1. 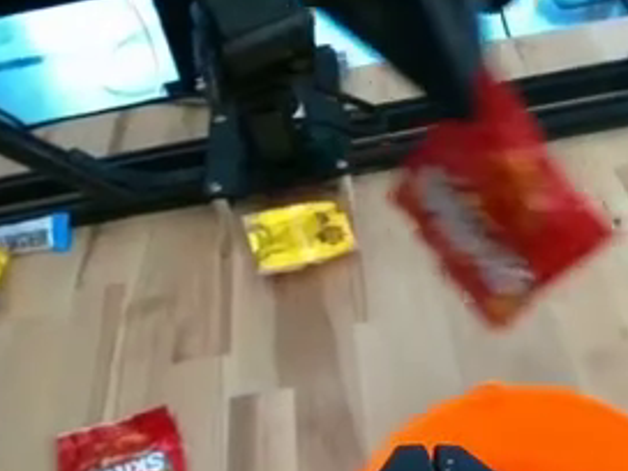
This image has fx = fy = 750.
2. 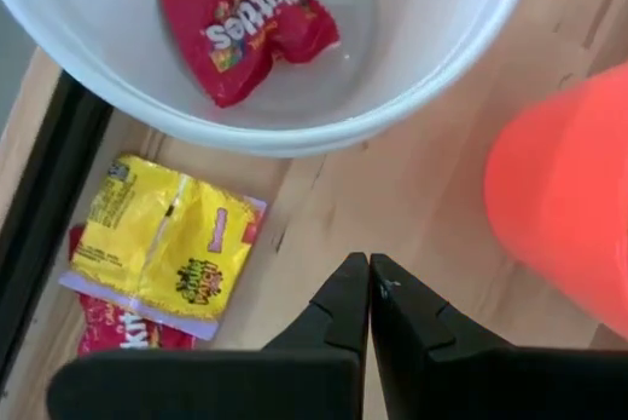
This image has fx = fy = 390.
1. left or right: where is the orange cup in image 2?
Right.
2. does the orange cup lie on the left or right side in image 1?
Right.
